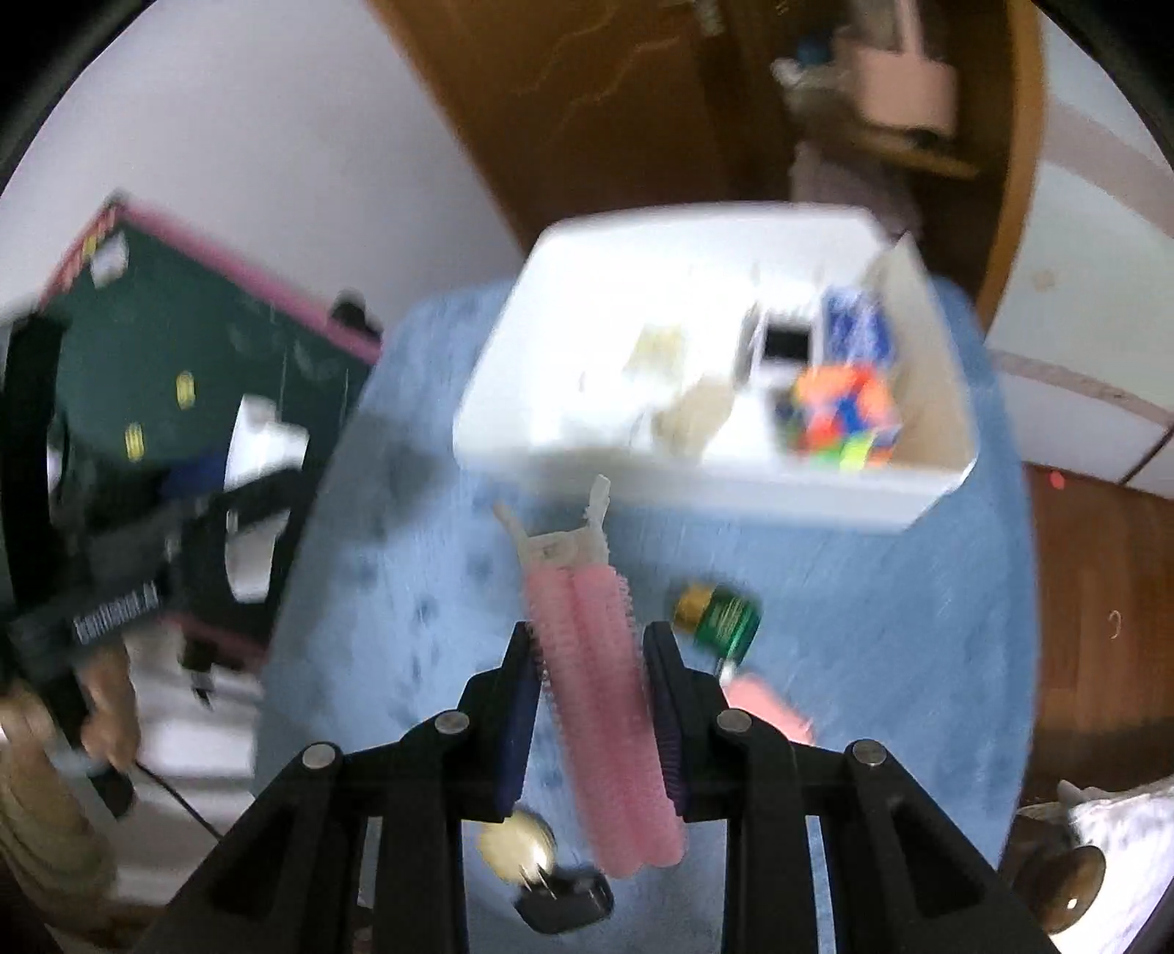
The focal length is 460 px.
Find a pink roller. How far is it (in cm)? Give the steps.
Location: (580, 607)
Endpoints: (551, 694), (641, 669)
Size in the image = √((641 − 551)² + (694 − 669)²) = 93 px
Real size ≈ 2.3 cm
Distance from the camera = focal length × real size ÷ size in the image = 460 × 2.3 ÷ 93 = 11.4 cm
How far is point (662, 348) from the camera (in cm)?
31.9
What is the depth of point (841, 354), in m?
0.262
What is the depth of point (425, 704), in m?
0.294
